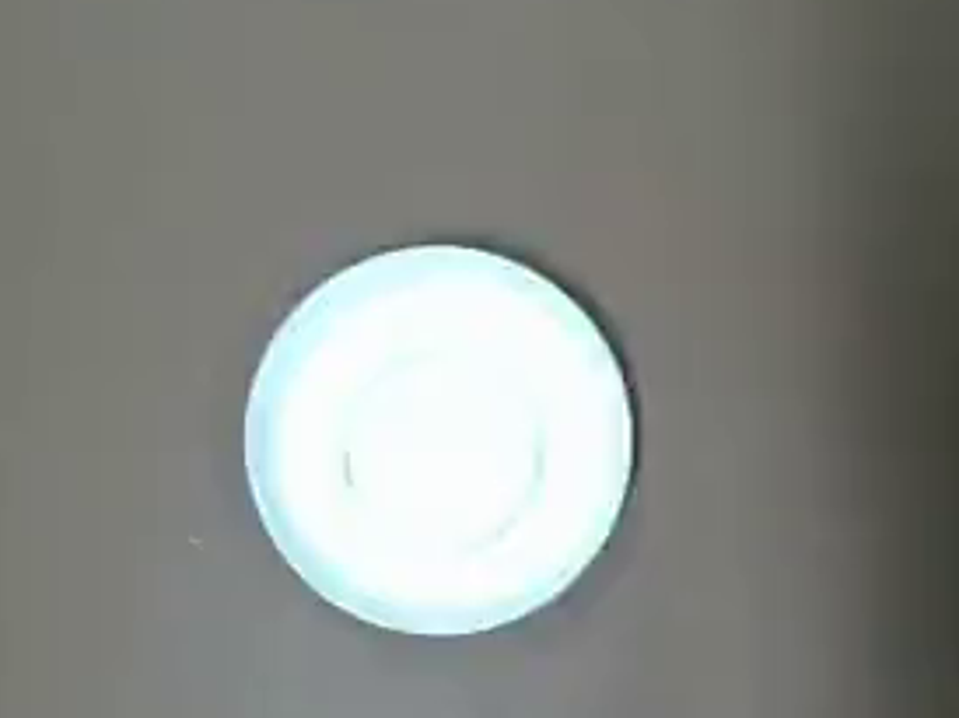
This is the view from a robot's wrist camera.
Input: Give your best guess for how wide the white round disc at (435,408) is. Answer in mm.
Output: 186
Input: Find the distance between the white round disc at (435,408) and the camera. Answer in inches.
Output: 26.1
